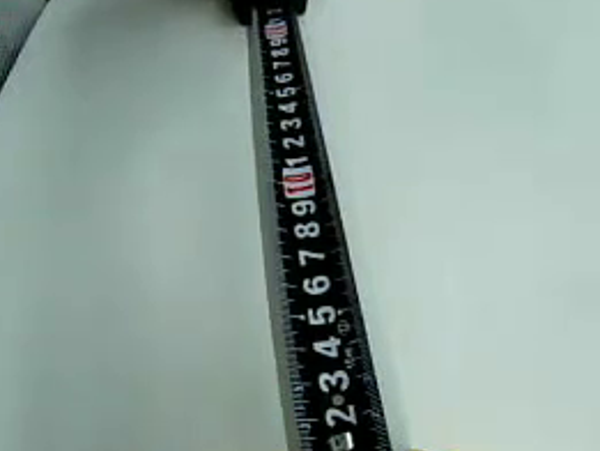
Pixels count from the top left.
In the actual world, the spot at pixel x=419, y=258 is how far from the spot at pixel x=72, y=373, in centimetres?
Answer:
It comes to 13 centimetres.
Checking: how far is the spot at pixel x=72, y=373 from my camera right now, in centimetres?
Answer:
Maybe 15 centimetres.
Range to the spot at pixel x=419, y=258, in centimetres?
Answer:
Its depth is about 16 centimetres.
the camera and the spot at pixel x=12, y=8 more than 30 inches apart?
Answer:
No
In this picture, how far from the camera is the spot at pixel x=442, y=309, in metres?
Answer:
0.15 metres from the camera.
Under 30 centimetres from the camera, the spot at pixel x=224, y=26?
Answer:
Yes
